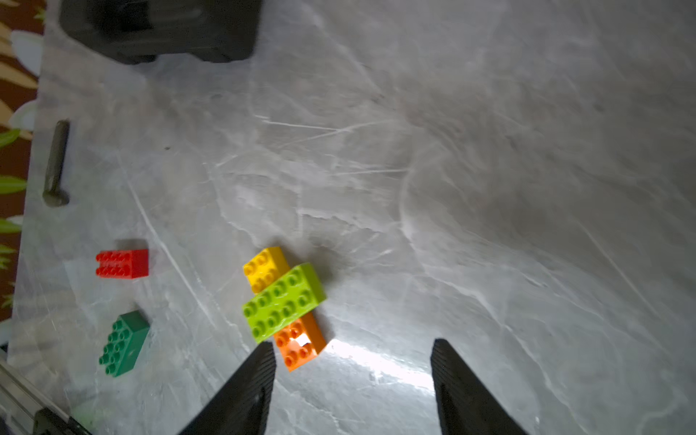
Measured from the fingertips, the orange brick near (303, 332) is 121 mm away.
The fingertips would draw even with the lime green brick near (293, 295) after a forward move of 80 mm.
